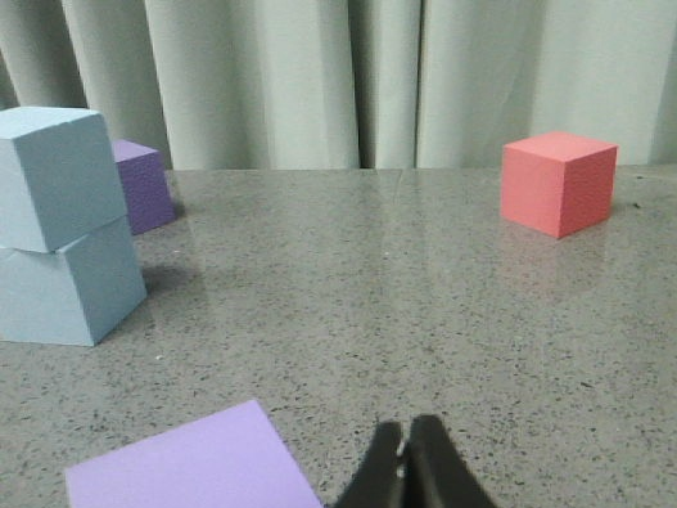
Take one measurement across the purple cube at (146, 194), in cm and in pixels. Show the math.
Actual size ~ 6.9 cm
Edge pixels: (134, 143), (154, 227)
Size in pixels = sqrt((154 - 134)**2 + (227 - 143)**2) = 86 px
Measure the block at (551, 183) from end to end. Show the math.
Actual size ~ 8.4 cm
Edge pixels: (503, 178), (611, 190)
Size in pixels = sqrt((611 - 503)**2 + (190 - 178)**2) = 109 px
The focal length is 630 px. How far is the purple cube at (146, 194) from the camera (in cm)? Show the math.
Depth = focal length * actual size / size in pixels = 630 * 6.9 / 86 = 50.5 cm
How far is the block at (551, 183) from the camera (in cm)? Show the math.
Depth = focal length * actual size / size in pixels = 630 * 8.4 / 109 = 48.6 cm
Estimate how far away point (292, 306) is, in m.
0.40
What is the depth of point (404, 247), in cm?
47.2
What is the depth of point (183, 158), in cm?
66.0
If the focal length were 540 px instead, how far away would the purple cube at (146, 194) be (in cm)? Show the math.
Depth = focal length * actual size / size in pixels = 540 * 6.9 / 86 = 43.3 cm
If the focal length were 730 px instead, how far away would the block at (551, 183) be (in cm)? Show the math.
Depth = focal length * actual size / size in pixels = 730 * 8.4 / 109 = 56.3 cm
